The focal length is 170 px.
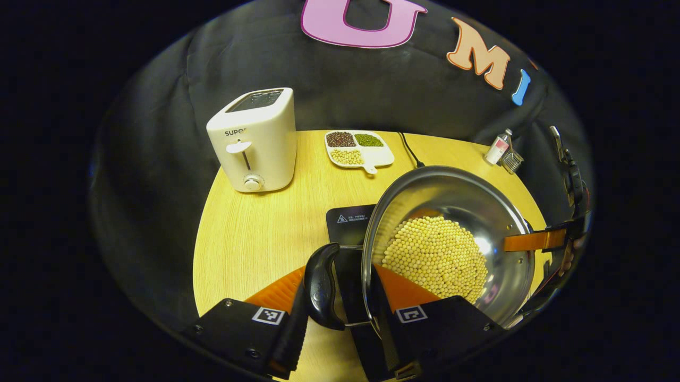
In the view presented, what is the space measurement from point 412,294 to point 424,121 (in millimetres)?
564

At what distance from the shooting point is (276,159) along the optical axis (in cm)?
23.6

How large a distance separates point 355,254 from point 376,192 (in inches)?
6.40

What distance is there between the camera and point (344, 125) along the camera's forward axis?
45.7 centimetres

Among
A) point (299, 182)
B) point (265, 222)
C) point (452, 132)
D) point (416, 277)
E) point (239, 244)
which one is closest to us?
point (416, 277)

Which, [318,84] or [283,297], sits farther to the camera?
[318,84]

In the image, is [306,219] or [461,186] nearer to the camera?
[461,186]

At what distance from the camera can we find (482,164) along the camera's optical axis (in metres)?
0.462

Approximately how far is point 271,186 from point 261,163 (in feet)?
0.184

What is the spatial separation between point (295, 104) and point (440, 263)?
477 millimetres

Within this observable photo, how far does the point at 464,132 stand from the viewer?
513 millimetres

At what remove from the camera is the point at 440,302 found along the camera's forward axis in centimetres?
6.1

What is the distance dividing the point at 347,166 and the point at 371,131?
21.2cm

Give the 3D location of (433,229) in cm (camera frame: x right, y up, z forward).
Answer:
(12.7, -5.5, 20.1)

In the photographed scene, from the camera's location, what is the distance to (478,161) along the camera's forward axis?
470 millimetres

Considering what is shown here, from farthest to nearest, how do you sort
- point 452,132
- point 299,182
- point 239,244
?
1. point 452,132
2. point 299,182
3. point 239,244

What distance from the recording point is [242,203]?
26.1 cm

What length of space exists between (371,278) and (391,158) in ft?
1.056

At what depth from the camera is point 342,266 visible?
0.174m

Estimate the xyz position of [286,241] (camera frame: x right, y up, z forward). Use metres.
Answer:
(-0.079, -0.078, 0.231)

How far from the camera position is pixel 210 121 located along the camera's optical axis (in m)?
0.166

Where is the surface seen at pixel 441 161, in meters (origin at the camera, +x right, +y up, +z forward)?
(0.293, 0.108, 0.422)

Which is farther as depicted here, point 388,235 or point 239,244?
point 239,244
